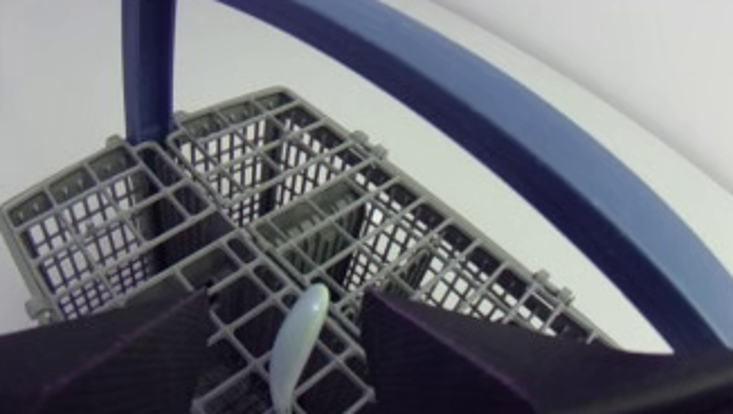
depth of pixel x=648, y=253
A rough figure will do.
3 in

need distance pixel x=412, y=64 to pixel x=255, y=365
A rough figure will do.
4 in

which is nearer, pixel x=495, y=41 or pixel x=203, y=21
Pixel x=203, y=21

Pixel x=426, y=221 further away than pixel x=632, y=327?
No

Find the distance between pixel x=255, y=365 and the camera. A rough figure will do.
6 in

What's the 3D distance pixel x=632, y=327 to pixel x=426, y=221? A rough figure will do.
9 in

